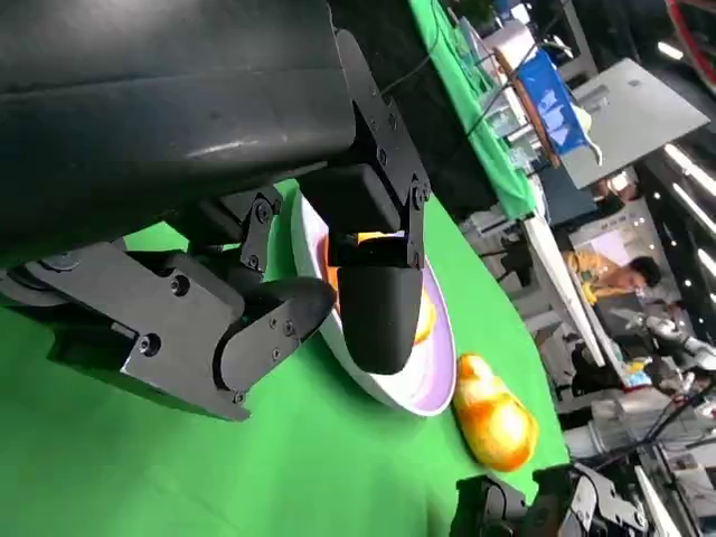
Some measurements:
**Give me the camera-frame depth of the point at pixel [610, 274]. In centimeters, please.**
roughly 276.5 centimeters

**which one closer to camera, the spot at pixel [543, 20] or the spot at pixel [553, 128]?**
the spot at pixel [553, 128]

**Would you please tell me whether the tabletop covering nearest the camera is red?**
No, it is green.

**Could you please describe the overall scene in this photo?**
A black robotic gripper reaches over a bright green surface, near a white and lilac bowl and a yellow-orange, pear-shaped item. The view is tilted, and the background shows a busy indoor space with people, equipment and bright ceiling lights.

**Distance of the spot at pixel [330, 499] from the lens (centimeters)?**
roughly 21.4 centimeters

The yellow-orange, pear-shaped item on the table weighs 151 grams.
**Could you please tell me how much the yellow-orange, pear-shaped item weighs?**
It weighs 151 grams.

